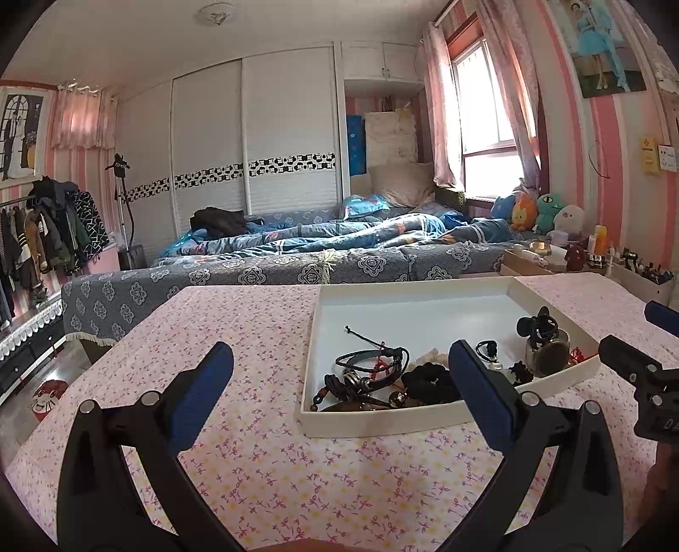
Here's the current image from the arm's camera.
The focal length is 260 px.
The depth of the point at (406, 259) is 0.8 m.
The point at (356, 155) sits 2.7 m from the camera.
The point at (396, 185) sits 2.4 m from the camera.
